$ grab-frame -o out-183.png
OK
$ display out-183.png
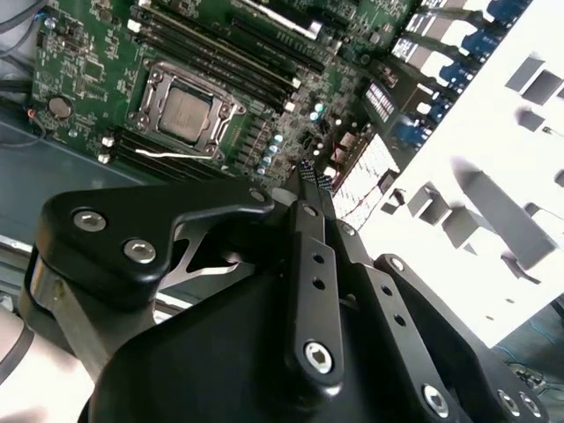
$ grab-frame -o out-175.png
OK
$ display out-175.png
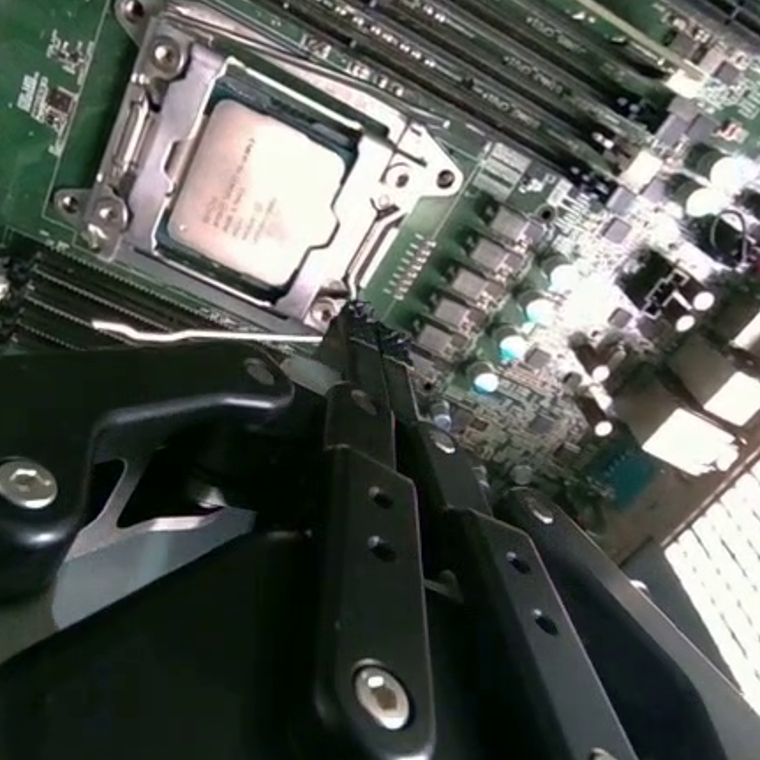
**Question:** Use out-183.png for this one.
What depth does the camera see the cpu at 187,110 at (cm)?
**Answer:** The cpu at 187,110 sits about 33.4 centimetres away.

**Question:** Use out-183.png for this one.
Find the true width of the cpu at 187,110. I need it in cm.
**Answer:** I'd put it at 4.2 centimetres.

